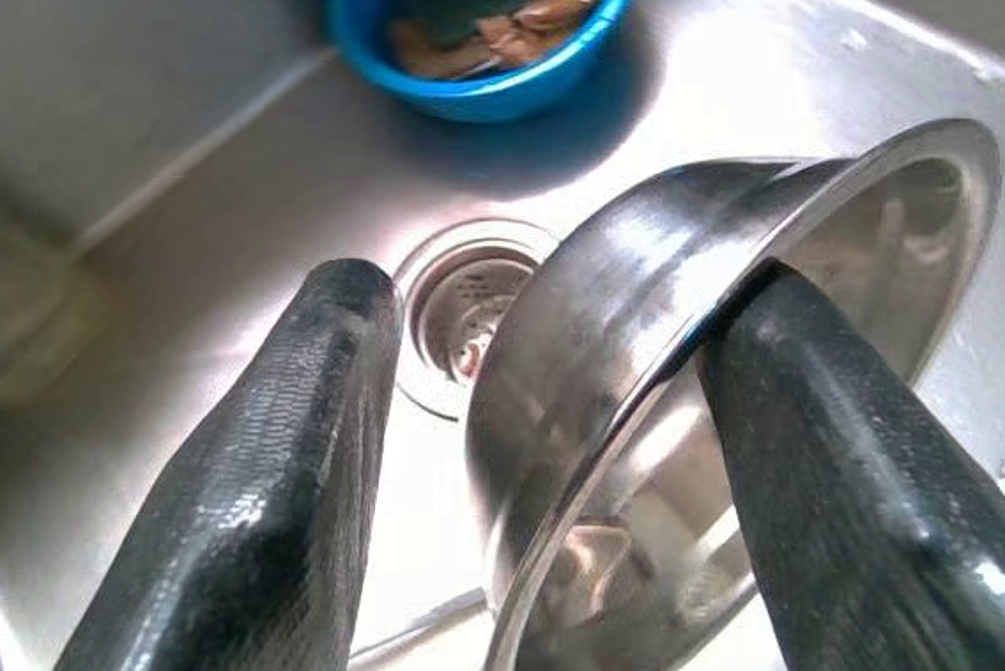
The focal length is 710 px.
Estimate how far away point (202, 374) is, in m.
0.333
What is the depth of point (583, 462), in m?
0.082
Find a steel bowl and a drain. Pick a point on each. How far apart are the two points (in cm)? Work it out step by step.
Steel bowl: pixel (583, 445), depth ≈ 8.3 cm
Drain: pixel (460, 282), depth ≈ 33.8 cm
Gap in the image plane ≈ 2.9 cm
Depth gap = 33.8 - 8.3 = 25.5 cm
Total distance = √(gap in the image plane² + depth gap²) = √(2.9² + 25.5²) = 25.7 cm
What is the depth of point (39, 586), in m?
0.298
